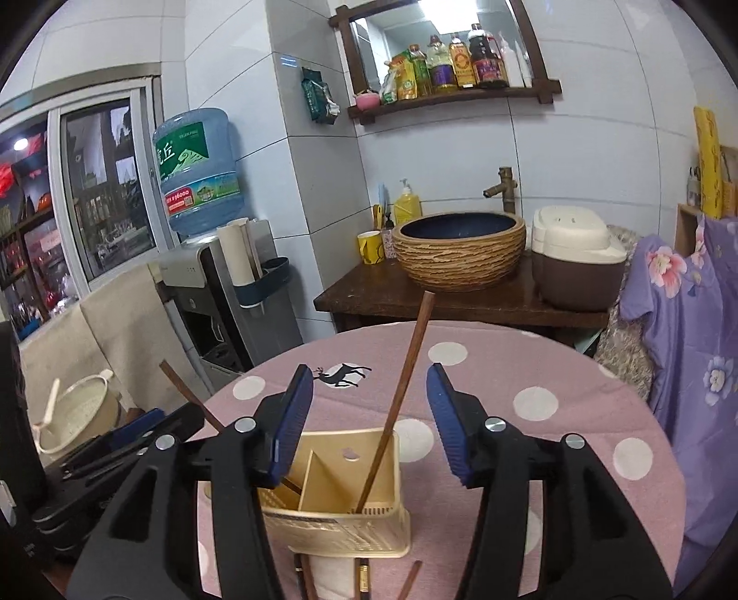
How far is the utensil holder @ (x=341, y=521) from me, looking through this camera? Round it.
Approximately 0.14 m
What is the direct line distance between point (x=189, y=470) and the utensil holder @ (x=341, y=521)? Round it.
Approximately 0.12 m
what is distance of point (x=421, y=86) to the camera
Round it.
Approximately 0.74 m
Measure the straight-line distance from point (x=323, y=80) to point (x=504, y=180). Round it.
Approximately 0.70 m
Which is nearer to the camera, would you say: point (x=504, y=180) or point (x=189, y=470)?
Point (x=189, y=470)
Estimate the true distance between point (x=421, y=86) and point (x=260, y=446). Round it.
Approximately 1.02 m
